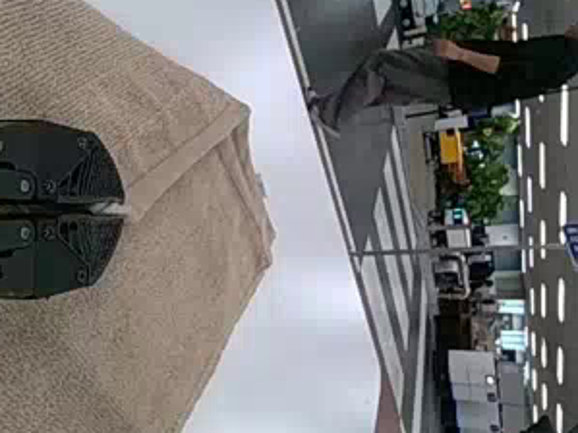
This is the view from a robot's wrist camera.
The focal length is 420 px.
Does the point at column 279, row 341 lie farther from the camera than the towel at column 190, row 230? yes
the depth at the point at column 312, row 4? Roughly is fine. 3.39 m
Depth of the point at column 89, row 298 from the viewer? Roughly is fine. 0.21 m
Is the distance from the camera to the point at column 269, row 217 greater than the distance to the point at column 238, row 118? yes
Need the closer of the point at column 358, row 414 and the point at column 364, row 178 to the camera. the point at column 358, row 414
